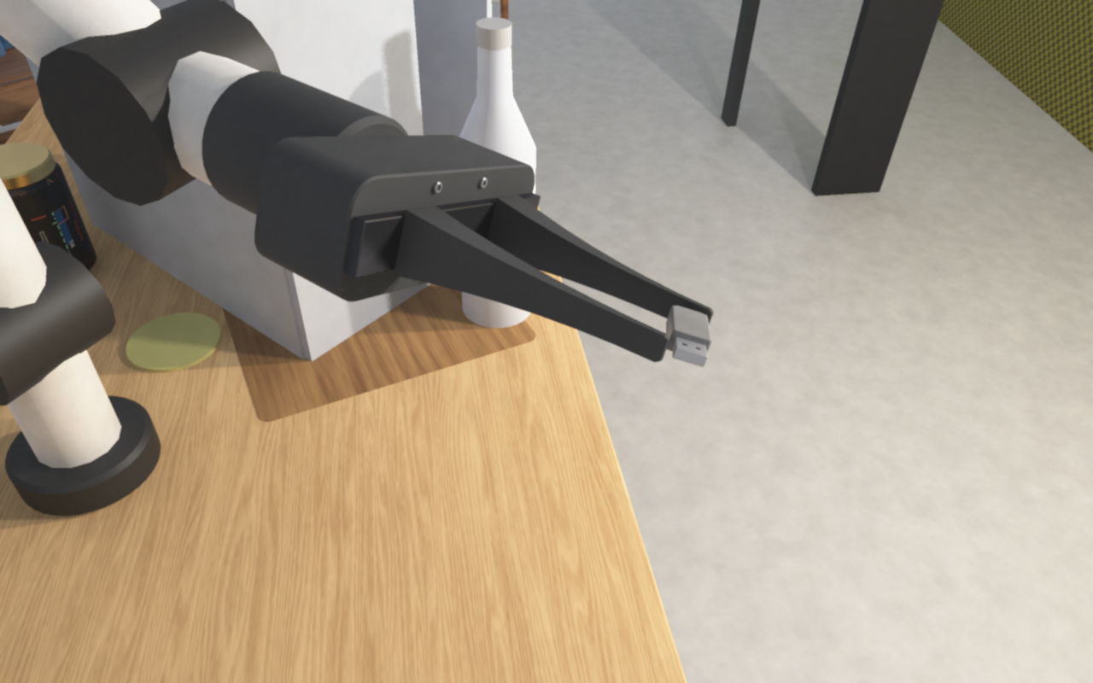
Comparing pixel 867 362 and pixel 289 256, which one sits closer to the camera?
pixel 289 256

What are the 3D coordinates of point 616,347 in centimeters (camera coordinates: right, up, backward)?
(19.3, -1.5, -218.4)

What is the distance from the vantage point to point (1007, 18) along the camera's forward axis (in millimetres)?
3755

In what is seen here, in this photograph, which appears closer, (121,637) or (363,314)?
(121,637)

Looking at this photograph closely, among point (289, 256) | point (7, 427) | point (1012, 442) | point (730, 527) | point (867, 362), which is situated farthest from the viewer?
point (867, 362)

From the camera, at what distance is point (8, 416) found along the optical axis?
0.721 metres

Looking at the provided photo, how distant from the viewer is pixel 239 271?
77.8cm

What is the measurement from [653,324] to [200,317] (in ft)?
5.184

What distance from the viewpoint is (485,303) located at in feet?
2.681

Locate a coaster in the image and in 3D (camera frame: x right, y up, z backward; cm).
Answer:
(173, 342), at (-37.4, -0.1, -79.8)

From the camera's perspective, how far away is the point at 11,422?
71.5cm

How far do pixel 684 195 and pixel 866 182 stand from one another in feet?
2.148

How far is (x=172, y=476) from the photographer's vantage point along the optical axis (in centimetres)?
67.3

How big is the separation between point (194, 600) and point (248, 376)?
0.244 meters

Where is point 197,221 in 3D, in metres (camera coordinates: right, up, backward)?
(-0.341, 0.117, -0.779)

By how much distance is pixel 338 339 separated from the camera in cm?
80.6

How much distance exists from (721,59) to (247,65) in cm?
375.0

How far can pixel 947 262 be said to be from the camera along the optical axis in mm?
2550
